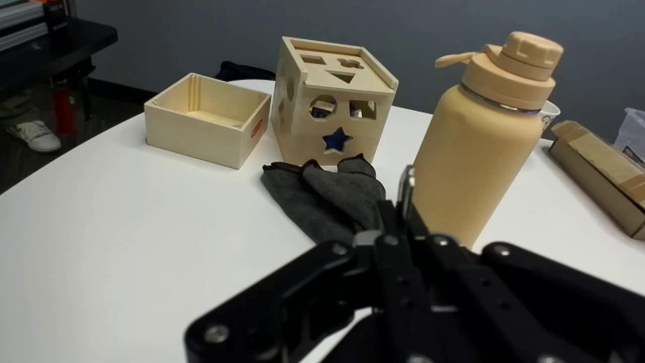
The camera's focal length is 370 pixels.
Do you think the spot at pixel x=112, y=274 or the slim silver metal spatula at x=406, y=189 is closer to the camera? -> The slim silver metal spatula at x=406, y=189.
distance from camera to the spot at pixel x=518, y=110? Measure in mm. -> 294 millimetres.
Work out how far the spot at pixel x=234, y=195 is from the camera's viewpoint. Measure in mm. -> 458 millimetres.
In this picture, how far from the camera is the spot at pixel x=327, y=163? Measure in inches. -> 21.9 inches.
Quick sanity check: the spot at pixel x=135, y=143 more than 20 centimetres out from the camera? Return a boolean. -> True
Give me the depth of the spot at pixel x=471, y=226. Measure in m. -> 0.353 metres.
